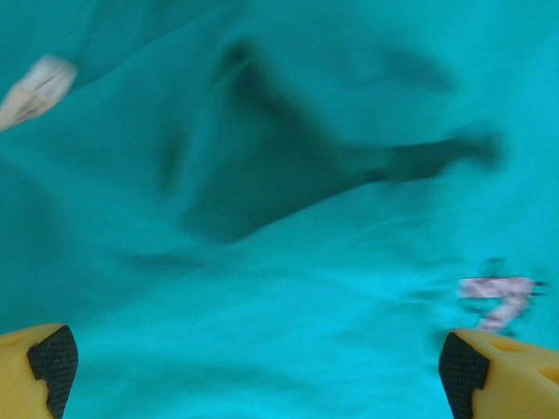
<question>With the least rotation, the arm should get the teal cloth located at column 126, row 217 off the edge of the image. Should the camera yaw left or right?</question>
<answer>Right.</answer>
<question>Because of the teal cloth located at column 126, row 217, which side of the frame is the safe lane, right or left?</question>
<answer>Right.</answer>
